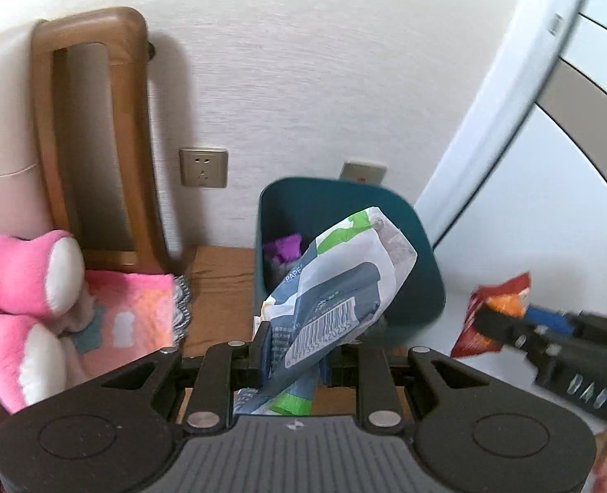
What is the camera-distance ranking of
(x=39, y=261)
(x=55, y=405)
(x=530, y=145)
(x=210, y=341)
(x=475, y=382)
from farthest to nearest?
(x=210, y=341) → (x=530, y=145) → (x=39, y=261) → (x=475, y=382) → (x=55, y=405)

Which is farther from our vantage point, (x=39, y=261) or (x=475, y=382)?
(x=39, y=261)

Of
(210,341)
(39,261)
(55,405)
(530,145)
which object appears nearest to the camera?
(55,405)

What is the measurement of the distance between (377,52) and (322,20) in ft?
0.314

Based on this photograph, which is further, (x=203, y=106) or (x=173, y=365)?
(x=203, y=106)

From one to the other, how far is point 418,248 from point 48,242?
575 millimetres

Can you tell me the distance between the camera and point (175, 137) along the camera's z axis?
1.492 feet

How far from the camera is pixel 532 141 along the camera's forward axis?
15.25 inches

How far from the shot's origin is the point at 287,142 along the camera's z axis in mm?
504

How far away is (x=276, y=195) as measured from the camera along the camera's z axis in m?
0.420

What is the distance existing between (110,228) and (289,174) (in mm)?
353

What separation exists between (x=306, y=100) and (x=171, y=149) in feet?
0.782

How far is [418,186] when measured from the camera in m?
0.632

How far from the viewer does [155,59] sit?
33.4 centimetres

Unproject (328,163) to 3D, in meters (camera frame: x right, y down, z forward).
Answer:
(0.047, -0.154, 0.557)

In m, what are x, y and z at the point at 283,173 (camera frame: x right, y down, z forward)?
(-0.037, -0.135, 0.561)

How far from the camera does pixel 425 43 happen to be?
0.366m

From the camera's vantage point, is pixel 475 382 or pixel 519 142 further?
pixel 519 142

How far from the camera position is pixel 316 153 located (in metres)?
0.534

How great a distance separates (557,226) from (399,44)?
35.9 centimetres

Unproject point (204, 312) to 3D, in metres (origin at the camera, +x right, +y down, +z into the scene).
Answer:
(-0.194, 0.128, 0.573)

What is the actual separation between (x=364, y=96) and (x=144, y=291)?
1.732ft

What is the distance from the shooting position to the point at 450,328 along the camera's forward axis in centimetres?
59.5
